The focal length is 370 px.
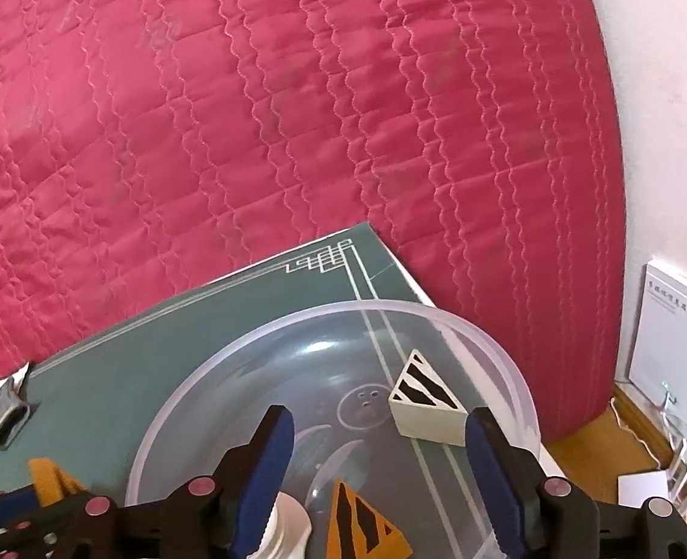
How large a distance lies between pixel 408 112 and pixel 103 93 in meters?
0.419

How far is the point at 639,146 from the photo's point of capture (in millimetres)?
483

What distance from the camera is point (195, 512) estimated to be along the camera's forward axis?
6.3 centimetres

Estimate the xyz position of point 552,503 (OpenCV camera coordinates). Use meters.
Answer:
(0.044, 0.047, 0.060)

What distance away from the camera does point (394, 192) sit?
49.9cm

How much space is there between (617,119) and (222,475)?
74.2cm

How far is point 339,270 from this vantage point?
0.392m

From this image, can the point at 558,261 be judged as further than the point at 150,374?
Yes

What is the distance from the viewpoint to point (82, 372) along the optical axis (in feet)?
1.302

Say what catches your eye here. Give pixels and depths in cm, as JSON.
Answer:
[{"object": "bowl", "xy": [515, 383], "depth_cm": 15.5}, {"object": "white striped wedge", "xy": [425, 400], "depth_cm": 16.9}, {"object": "orange striped wedge", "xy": [361, 541], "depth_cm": 11.5}]

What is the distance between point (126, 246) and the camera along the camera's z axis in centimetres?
47.3

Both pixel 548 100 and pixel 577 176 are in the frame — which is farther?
pixel 577 176

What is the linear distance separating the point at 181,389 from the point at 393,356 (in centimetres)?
15.0

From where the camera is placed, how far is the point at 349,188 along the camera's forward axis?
0.492 meters

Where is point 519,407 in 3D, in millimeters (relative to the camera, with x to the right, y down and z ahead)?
(76, 55, 143)

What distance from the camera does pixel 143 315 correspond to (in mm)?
484

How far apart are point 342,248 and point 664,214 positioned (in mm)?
583

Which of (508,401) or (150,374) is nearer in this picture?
(508,401)
